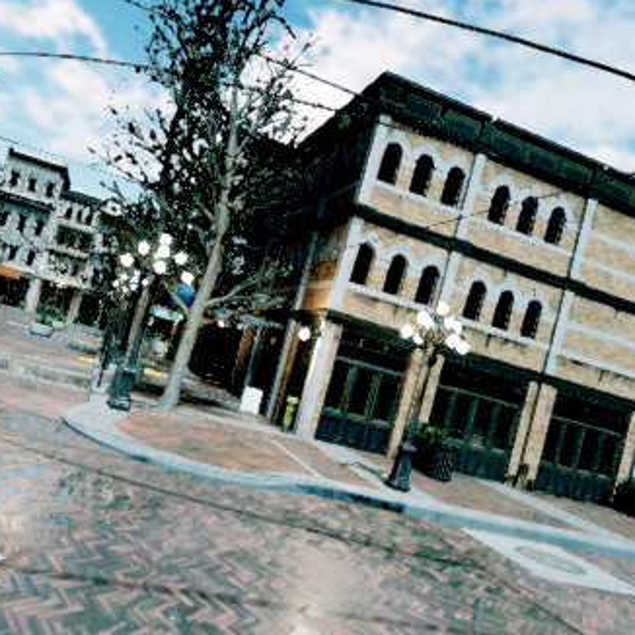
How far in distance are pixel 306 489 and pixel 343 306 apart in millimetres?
7319

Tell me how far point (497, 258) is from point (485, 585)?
11.8m

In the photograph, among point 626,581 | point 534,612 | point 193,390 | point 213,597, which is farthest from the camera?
point 193,390

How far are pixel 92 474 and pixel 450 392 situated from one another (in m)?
12.0

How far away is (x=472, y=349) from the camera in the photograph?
1777 centimetres

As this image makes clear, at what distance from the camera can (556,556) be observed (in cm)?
1033

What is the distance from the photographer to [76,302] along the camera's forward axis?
5927cm

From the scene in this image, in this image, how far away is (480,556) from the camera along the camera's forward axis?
29.3ft

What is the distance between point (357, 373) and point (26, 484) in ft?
36.5

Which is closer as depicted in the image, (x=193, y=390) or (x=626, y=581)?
(x=626, y=581)

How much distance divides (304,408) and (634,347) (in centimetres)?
1076

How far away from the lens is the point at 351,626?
511 centimetres

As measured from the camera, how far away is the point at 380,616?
5.51 metres

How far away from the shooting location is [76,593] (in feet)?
14.2

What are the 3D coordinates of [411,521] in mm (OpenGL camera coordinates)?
(1510, -3308, -10057)

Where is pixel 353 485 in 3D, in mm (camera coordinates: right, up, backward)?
(620, -3000, -10977)

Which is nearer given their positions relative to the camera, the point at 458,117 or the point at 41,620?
the point at 41,620

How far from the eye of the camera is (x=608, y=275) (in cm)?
1927

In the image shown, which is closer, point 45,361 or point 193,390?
point 45,361

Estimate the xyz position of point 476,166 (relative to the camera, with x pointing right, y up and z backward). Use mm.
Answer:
(4328, 4118, -17564)

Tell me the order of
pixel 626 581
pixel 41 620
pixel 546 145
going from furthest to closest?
pixel 546 145, pixel 626 581, pixel 41 620

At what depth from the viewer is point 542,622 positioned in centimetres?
665

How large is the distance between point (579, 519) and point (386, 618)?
36.4 ft
